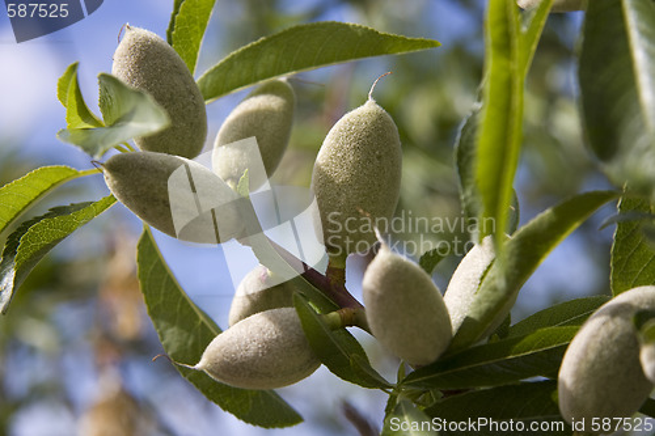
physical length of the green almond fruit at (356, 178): 3.3 cm.
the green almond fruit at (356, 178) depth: 24.1 cm.
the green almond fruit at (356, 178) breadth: 1.8 cm.
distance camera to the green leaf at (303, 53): 27.5 cm.
